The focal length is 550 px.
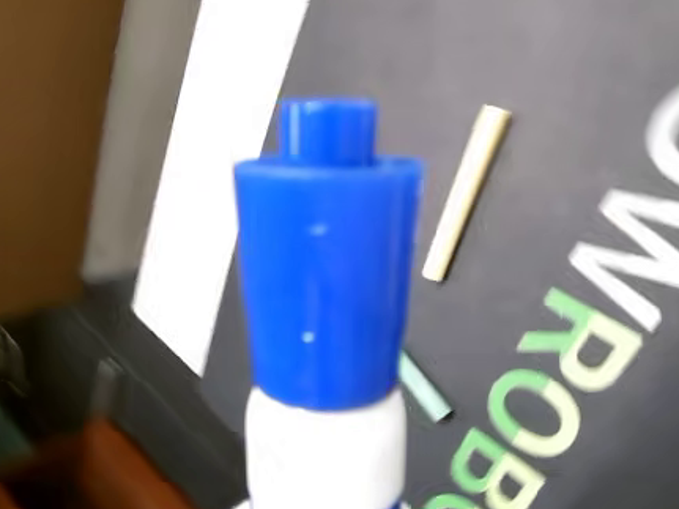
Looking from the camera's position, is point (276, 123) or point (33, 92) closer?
point (276, 123)

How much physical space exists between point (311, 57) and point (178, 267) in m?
0.177

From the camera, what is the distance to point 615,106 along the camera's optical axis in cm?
21.1

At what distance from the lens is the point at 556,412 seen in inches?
9.59

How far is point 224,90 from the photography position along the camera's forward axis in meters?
0.329

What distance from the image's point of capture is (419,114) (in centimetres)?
25.8

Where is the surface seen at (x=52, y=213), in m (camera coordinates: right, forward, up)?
(-0.258, 0.491, 0.037)

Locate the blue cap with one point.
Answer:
[328, 268]

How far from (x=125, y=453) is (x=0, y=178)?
2.054 metres

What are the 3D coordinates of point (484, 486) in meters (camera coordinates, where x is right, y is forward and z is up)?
(0.072, 0.272, -0.115)

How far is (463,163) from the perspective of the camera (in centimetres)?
24.9

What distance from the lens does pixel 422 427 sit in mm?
287

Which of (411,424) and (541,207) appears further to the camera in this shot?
(411,424)

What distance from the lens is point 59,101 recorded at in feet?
1.452

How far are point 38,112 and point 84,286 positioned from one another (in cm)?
19.1

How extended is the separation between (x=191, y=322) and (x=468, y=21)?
0.868ft

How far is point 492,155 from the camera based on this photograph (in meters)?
0.241

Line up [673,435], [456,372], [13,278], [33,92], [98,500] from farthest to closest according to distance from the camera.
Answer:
[98,500], [13,278], [33,92], [456,372], [673,435]
